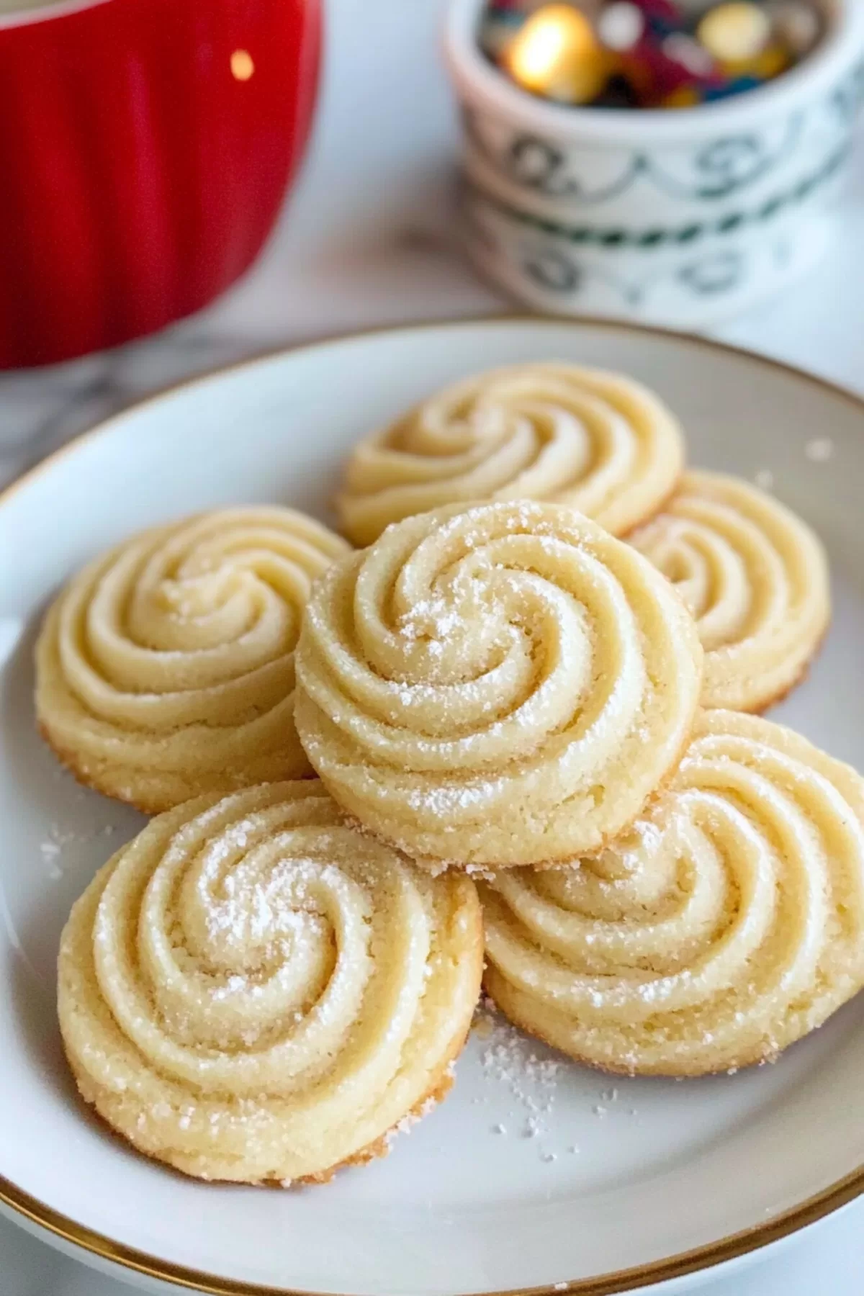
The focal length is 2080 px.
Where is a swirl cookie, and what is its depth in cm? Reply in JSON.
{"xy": [264, 986], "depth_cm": 28.2}
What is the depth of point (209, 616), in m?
0.34
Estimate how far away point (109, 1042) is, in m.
0.28
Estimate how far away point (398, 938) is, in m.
0.29
